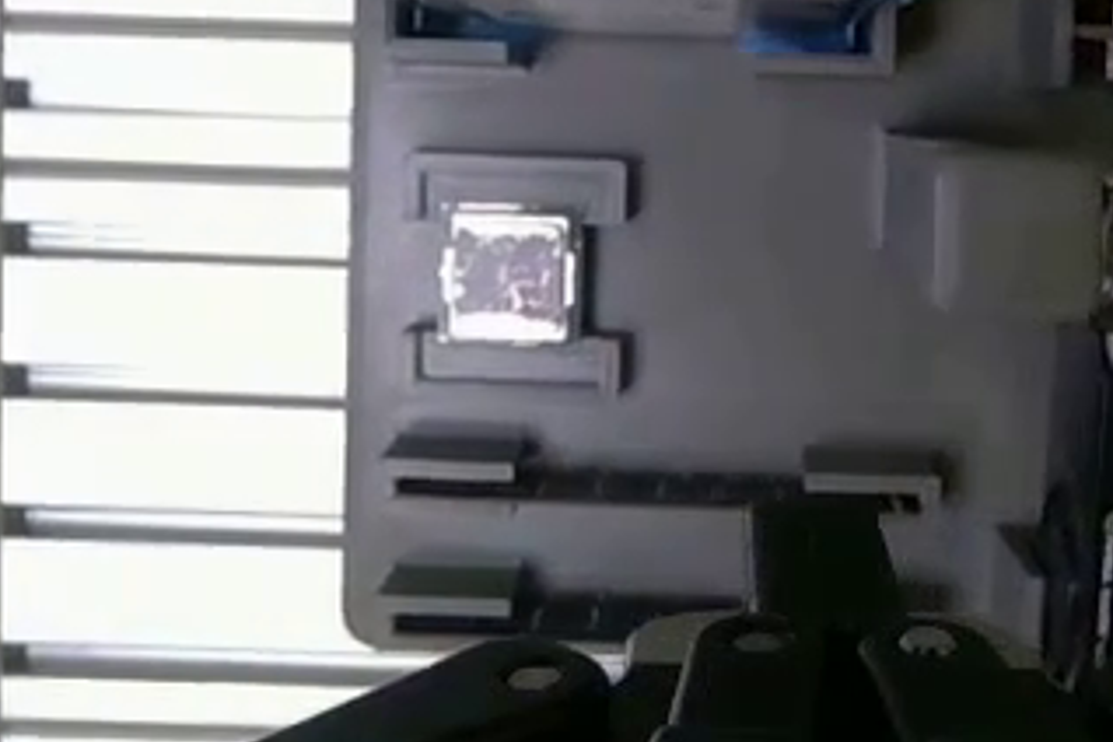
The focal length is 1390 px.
the square silver processor width across:
0.036 m.
camera depth of the square silver processor:
0.357 m.
